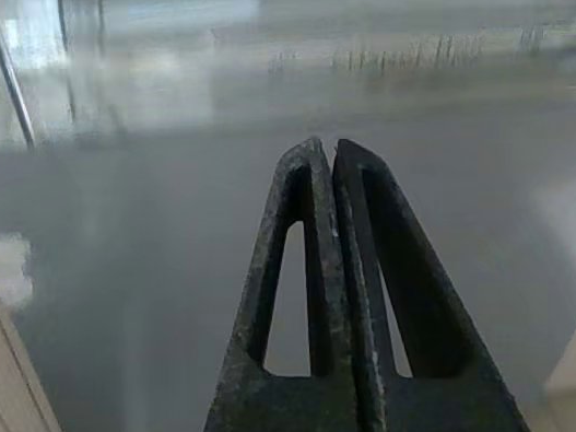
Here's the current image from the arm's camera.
the spot at <565, 219> further from lens than the spot at <539, 327>
Reply YES or NO.
NO
Work out how far the spot at <202, 362> is from the camera's viewpoint. Use centimetres. Roughly is fine. Number only.
70
Determine whether the spot at <525, 290> is positioned at a distance of less than 35 cm from the camera. Reply YES or NO.
NO
How far is it from the spot at <525, 290> over to the spot at <539, 327> (centimetres)? Roughly is fine. Number only.
8
